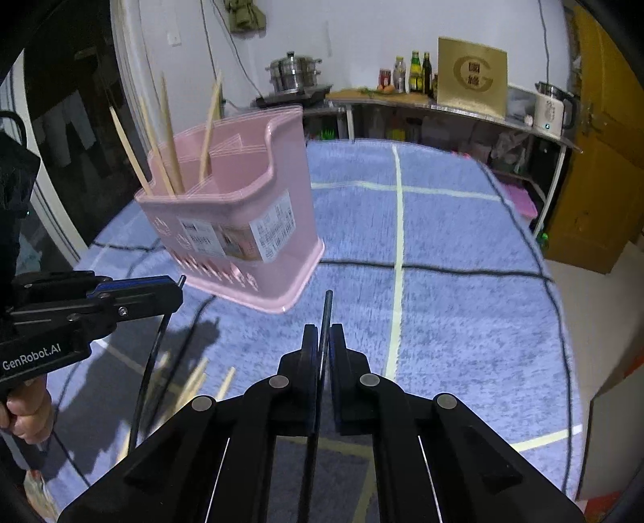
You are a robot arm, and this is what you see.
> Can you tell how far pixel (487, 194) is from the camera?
The distance from the camera to pixel (487, 194) is 0.295 metres.
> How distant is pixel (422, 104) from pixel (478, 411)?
Measured point to point, pixel (478, 411) and pixel (422, 104) are 1.017 metres apart.
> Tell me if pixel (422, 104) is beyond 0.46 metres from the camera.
Yes
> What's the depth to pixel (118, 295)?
The distance between the lens and pixel (118, 295) is 0.093 metres.
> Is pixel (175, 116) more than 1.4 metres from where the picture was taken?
No
